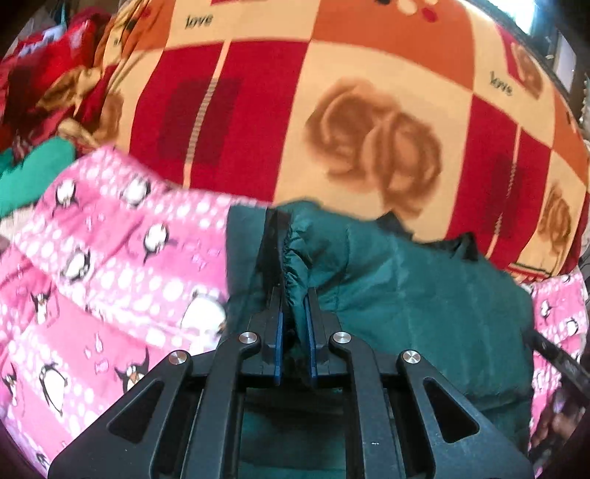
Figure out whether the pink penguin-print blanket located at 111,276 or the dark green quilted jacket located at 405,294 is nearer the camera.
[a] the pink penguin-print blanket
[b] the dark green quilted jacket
[b] the dark green quilted jacket
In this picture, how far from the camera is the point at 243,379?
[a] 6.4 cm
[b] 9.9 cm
[a] 6.4 cm
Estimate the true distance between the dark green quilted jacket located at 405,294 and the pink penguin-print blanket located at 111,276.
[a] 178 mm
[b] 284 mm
[b] 284 mm
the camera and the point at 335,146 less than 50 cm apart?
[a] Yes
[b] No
[a] Yes
